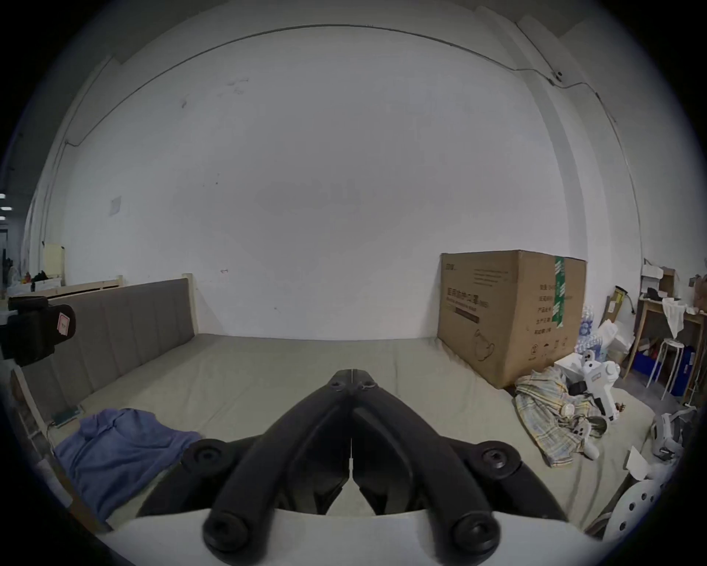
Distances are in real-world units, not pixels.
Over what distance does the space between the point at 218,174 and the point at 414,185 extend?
46.50 inches

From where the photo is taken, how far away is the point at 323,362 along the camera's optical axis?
0.860 metres

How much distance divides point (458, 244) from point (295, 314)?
101.4cm

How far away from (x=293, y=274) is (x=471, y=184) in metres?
1.188

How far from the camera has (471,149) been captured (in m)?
1.029

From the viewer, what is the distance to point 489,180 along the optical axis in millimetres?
1053

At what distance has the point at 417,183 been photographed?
105.7 cm

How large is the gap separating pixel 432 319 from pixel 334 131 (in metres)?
1.235

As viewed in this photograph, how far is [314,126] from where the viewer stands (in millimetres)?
996

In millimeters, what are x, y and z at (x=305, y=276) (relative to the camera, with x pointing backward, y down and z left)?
(-1094, -35, 256)

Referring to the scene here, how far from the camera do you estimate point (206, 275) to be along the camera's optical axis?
1069mm

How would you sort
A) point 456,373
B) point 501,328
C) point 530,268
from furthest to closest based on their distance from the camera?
point 456,373 > point 501,328 > point 530,268

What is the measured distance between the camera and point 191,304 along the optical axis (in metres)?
1.032

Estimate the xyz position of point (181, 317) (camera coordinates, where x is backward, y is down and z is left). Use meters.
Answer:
(-0.922, 0.194, 0.982)

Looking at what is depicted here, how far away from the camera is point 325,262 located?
1.090 metres

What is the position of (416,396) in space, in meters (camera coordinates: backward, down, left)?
(-0.598, 0.368, -0.205)

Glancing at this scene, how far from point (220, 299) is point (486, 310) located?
136.8cm

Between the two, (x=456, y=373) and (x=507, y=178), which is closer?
(x=456, y=373)

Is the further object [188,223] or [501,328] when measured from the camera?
[188,223]

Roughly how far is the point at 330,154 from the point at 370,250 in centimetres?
58.8

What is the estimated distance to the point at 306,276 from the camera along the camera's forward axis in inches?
43.07

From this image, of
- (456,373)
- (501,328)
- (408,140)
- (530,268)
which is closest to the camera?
(530,268)

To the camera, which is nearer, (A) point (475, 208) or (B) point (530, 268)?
(B) point (530, 268)
